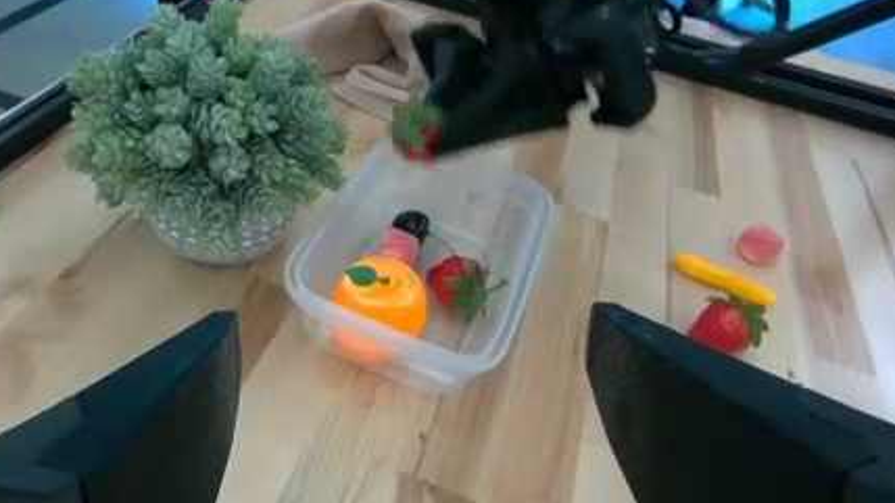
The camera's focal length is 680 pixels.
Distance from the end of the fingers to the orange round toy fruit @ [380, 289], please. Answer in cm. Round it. around 25 cm
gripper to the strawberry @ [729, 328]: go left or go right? right
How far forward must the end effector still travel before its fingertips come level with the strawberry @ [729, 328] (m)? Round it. around 0.26 m
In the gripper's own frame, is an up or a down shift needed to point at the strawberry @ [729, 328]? down
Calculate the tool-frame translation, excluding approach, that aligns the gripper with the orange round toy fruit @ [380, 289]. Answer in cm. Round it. right: 1 cm; down: 10 cm
